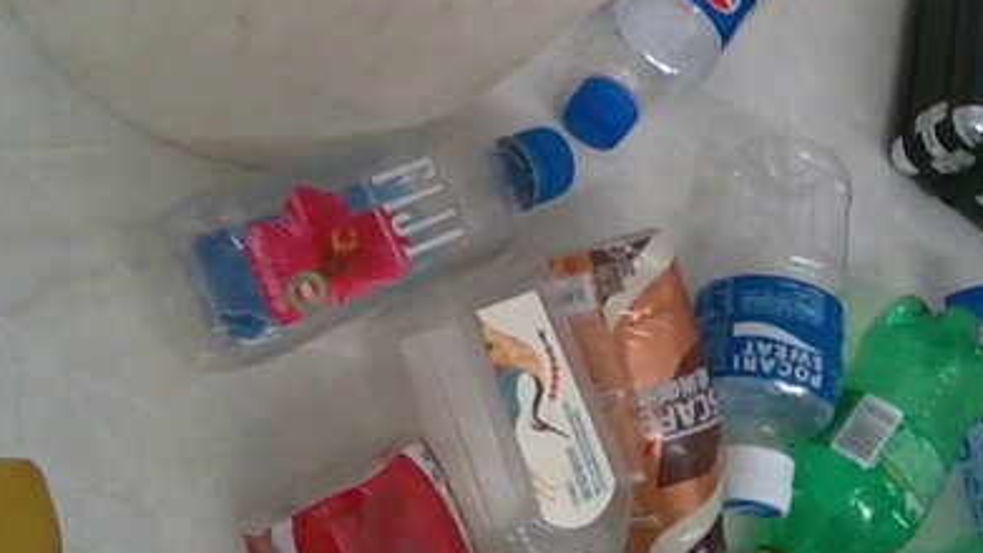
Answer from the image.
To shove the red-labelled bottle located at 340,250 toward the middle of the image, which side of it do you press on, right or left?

Left

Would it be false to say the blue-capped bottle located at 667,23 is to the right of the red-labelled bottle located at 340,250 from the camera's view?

No

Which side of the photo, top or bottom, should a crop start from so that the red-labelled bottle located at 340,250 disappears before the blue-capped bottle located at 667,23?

Bottom

